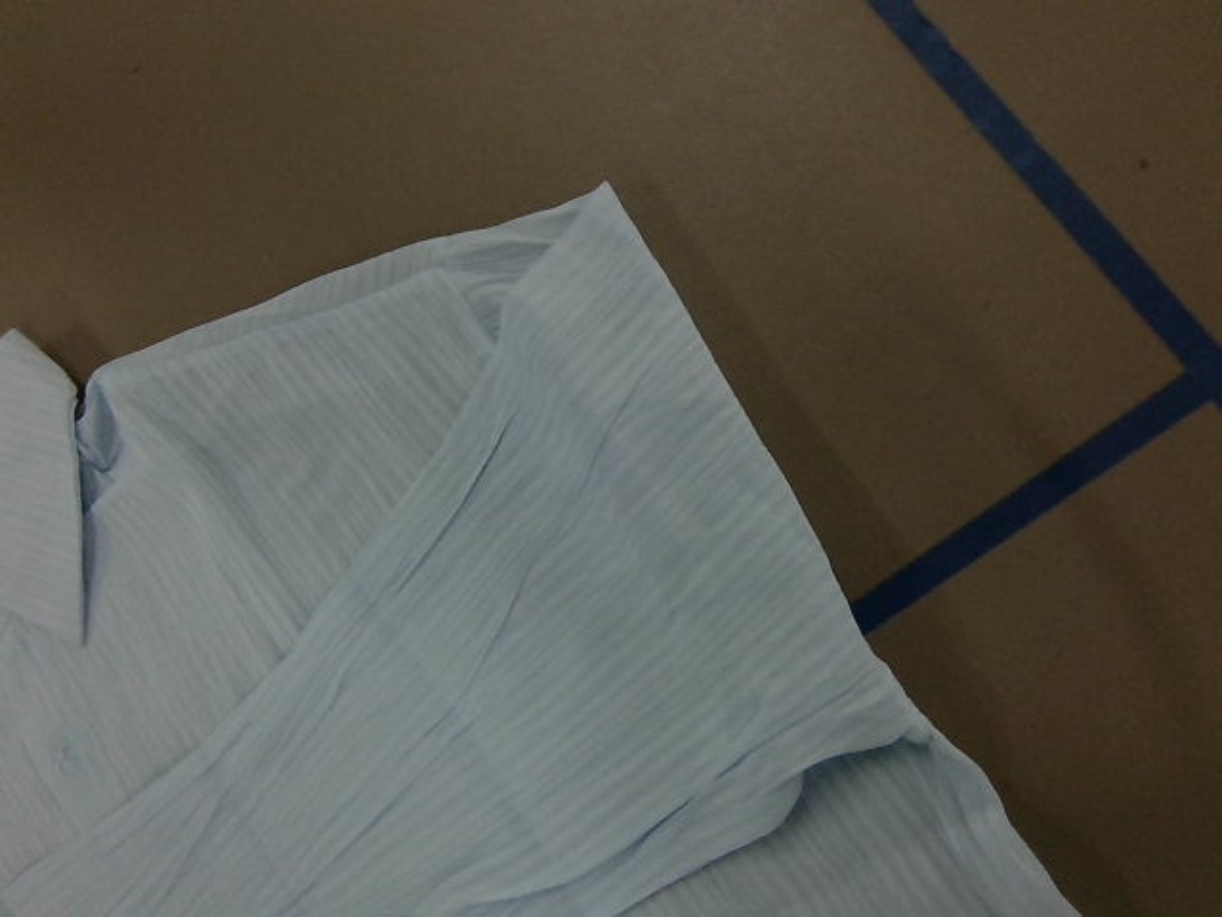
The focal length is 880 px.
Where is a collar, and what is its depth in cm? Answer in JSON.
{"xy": [41, 478], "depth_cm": 35.2}
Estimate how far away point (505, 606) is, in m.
0.29
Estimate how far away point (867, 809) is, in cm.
26.2
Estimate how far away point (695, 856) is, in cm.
27.3
